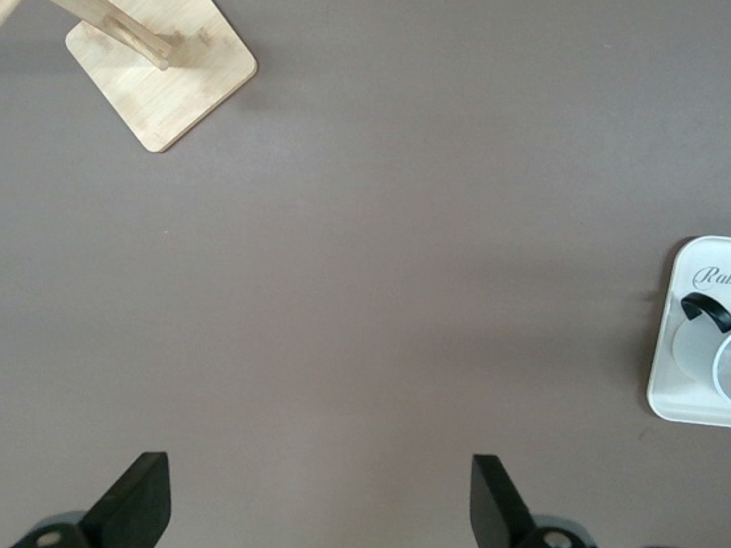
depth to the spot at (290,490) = 64.9 centimetres
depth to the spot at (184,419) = 64.0 centimetres
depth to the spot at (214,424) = 64.0 centimetres
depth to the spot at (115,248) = 61.2 centimetres
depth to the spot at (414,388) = 62.3 centimetres
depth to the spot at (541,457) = 63.0 centimetres
